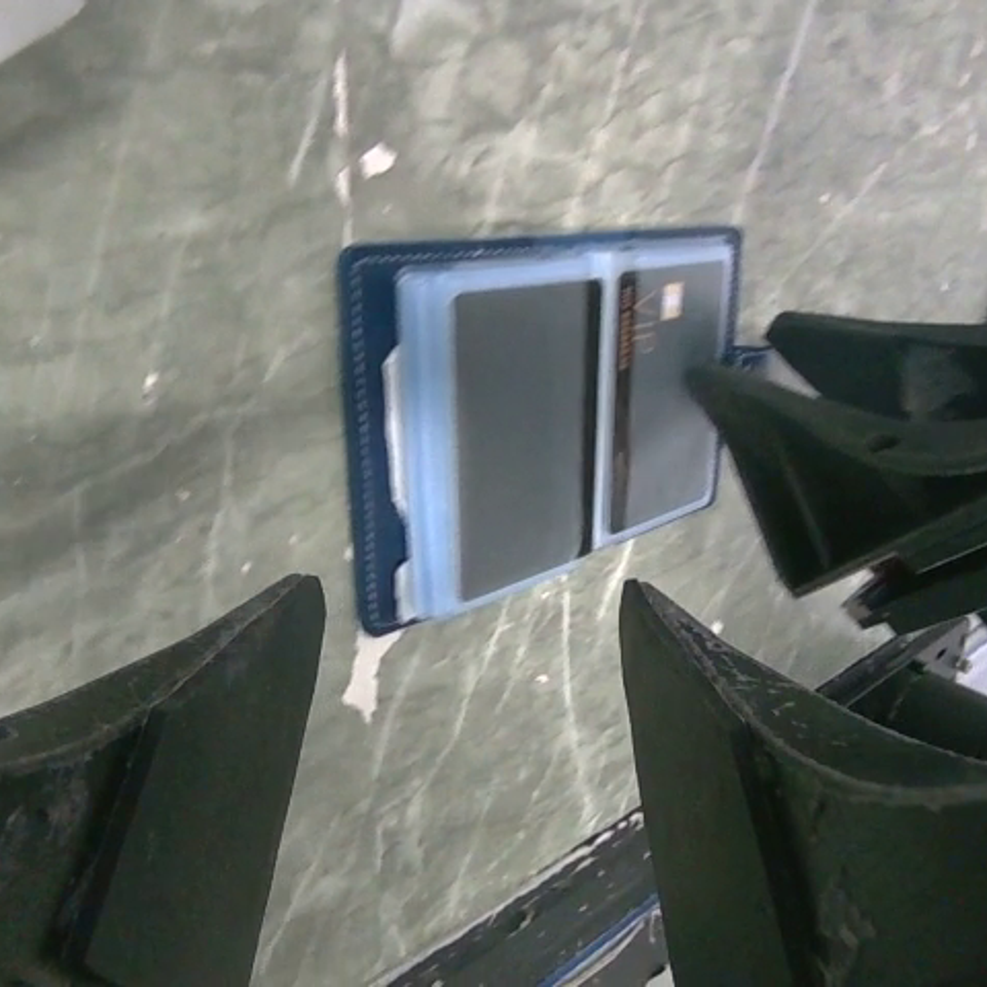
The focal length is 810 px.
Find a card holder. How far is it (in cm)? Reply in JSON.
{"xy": [529, 430], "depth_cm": 22.5}
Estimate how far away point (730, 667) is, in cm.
9.9
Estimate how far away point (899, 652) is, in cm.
49.2
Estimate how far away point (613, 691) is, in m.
0.313
